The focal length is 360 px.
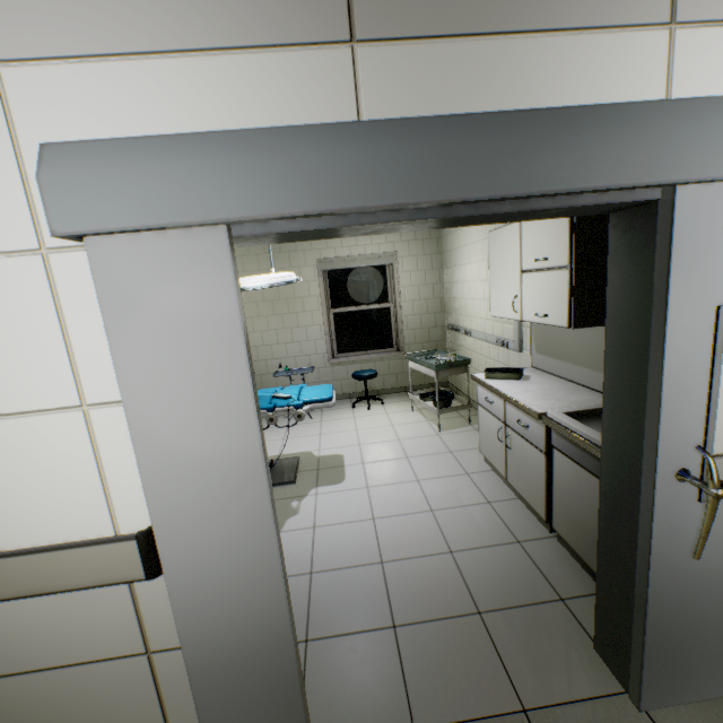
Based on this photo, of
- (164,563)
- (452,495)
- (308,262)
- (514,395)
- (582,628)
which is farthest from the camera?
(308,262)

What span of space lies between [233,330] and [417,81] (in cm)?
94

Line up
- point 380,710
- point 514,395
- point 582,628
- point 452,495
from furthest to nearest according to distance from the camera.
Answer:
point 452,495 → point 514,395 → point 582,628 → point 380,710

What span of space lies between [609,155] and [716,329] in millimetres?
717

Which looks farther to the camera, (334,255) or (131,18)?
(334,255)

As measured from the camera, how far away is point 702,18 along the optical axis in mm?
1133

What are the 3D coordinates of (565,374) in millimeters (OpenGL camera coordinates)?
(1769, -113, -3137)

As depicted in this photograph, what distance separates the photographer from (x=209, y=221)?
100cm

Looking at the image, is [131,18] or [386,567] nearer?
[131,18]

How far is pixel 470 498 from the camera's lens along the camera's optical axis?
10.5 feet

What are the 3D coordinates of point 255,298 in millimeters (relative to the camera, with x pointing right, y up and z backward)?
(-1754, 1041, -6004)

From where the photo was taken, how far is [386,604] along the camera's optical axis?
7.25ft

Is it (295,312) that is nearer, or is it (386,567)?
(386,567)

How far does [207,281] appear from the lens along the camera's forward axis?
108cm

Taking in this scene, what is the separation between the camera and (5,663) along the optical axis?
4.44ft

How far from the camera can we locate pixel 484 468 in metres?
3.67

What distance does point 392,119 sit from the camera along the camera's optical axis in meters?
1.03

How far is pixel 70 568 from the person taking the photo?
1247mm

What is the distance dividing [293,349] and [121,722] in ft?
16.6

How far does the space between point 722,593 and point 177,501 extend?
2.15 meters

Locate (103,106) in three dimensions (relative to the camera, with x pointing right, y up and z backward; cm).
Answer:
(-74, 73, -104)

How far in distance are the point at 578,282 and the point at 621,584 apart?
5.49 feet

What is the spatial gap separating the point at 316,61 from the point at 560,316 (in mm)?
2103
